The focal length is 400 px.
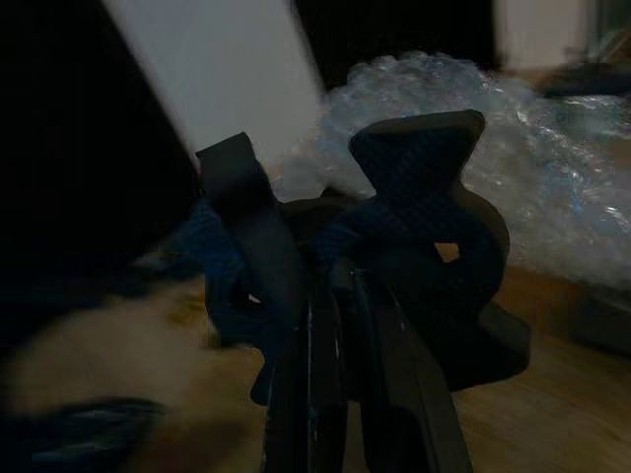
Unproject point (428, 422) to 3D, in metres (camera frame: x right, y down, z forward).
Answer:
(0.019, 0.032, 0.066)

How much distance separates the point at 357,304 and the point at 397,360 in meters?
0.021

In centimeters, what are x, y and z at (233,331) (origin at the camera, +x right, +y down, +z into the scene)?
(-2.8, 3.4, 13.3)

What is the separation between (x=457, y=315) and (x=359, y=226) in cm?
3.9

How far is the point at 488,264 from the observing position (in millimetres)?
109

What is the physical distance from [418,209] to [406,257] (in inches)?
0.58

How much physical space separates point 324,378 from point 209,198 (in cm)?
6.9

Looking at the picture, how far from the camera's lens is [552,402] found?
0.188 m

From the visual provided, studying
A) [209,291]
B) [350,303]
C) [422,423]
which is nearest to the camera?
[422,423]

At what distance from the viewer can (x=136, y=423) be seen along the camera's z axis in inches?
11.54

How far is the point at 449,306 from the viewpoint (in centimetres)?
11.6

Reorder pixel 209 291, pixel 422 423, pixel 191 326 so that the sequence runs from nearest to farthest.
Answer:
1. pixel 422 423
2. pixel 209 291
3. pixel 191 326

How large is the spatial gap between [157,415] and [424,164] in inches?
11.13

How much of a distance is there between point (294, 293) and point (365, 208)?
0.105 ft

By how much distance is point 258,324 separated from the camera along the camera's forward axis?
12.7 centimetres

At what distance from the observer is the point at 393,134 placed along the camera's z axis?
10.3cm

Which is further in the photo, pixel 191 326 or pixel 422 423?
pixel 191 326

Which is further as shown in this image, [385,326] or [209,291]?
[209,291]

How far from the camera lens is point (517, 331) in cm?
12.4

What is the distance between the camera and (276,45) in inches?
33.30

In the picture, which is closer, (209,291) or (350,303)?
(350,303)

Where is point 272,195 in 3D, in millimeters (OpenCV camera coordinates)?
(-14, -11, 127)

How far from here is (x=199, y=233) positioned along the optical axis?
13.1 centimetres
